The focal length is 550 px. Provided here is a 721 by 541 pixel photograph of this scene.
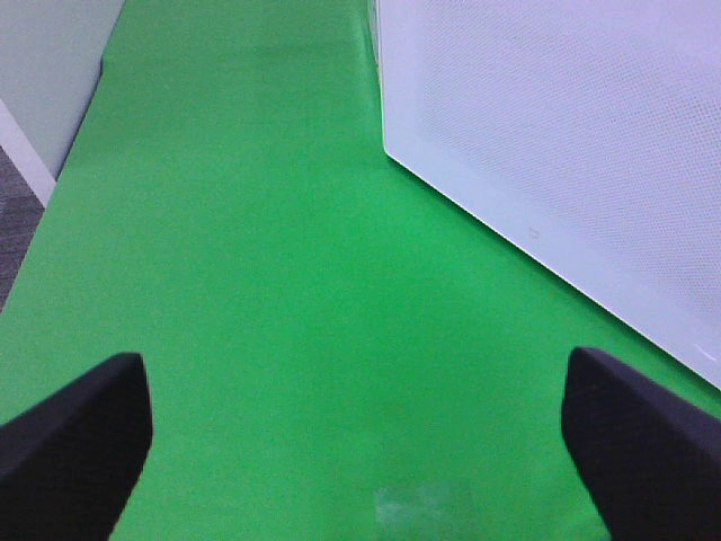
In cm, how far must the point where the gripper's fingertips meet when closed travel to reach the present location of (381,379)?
28.2

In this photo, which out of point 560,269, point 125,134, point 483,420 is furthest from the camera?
point 125,134

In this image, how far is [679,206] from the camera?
30.9 centimetres

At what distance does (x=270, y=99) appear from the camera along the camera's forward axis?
63.7 centimetres

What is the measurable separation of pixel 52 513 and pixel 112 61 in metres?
0.748

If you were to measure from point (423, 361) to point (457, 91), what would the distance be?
0.198 meters

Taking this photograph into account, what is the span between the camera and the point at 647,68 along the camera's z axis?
0.282 m

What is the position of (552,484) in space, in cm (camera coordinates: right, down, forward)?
(11.7, 14.3, 33.8)

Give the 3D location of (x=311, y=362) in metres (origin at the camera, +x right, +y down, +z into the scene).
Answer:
(-0.034, 0.085, 0.409)

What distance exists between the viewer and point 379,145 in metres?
0.564

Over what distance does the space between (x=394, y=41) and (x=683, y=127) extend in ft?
0.749

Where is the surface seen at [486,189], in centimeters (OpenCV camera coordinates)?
(10.2, -4.5, 44.5)

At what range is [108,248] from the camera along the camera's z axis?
505 mm

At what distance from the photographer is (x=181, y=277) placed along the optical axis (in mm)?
474

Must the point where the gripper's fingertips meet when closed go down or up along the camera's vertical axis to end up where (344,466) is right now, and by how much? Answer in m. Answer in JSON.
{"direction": "down", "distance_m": 0.109}

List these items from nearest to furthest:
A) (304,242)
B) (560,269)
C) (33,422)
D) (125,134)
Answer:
(33,422) → (560,269) → (304,242) → (125,134)

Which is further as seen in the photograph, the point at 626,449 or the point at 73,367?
the point at 73,367

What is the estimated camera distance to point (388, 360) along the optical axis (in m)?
0.404

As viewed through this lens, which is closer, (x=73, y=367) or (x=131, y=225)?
(x=73, y=367)

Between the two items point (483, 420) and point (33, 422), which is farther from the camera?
point (483, 420)

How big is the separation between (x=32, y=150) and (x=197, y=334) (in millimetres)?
282

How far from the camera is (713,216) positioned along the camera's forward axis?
296 mm

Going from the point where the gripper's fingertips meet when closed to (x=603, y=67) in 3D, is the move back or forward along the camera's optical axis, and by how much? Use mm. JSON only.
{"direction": "forward", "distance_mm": 182}

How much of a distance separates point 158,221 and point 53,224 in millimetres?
102

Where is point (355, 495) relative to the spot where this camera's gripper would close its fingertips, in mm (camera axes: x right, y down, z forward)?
(-2, 122, 224)

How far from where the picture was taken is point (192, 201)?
535 mm

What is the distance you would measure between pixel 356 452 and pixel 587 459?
0.270 meters
